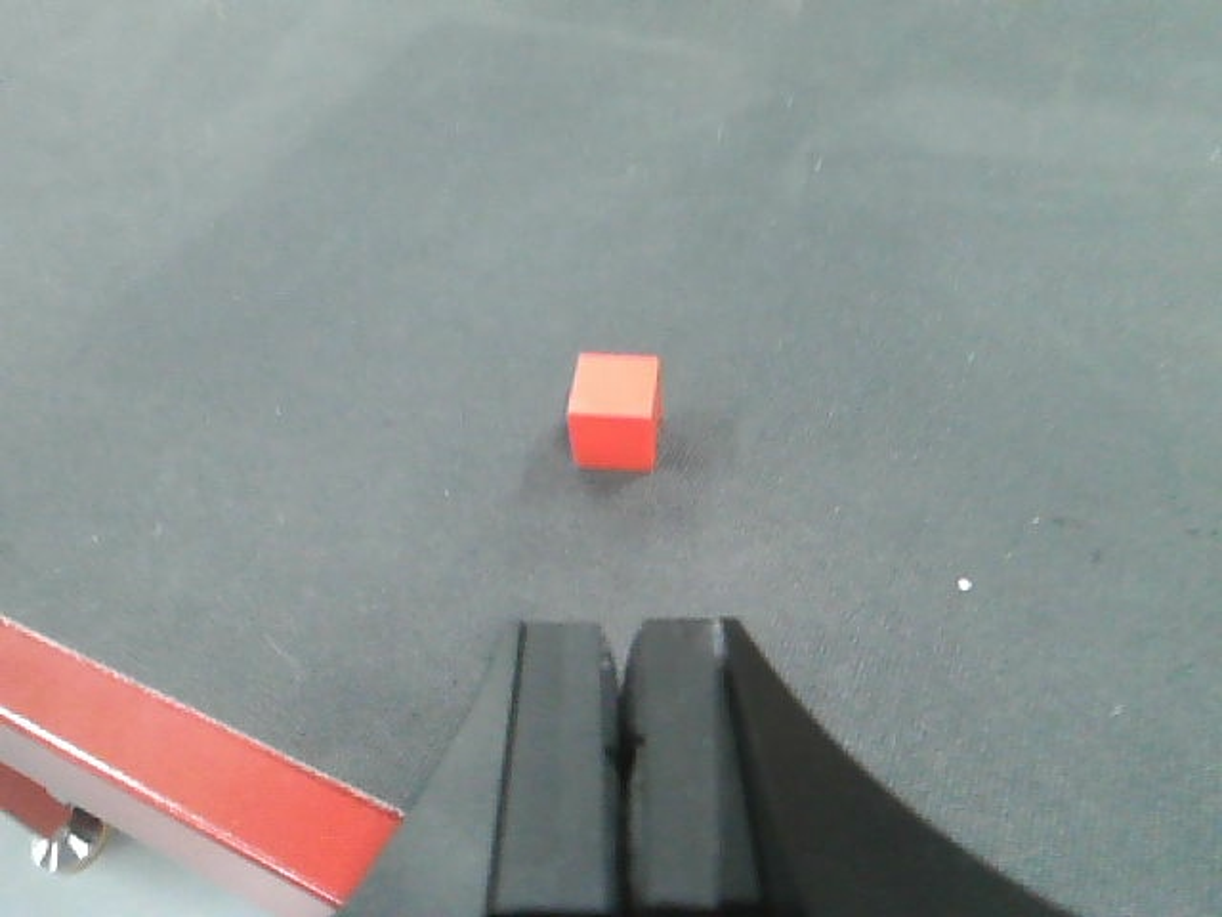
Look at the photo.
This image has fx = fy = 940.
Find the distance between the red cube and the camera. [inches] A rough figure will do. 15 inches
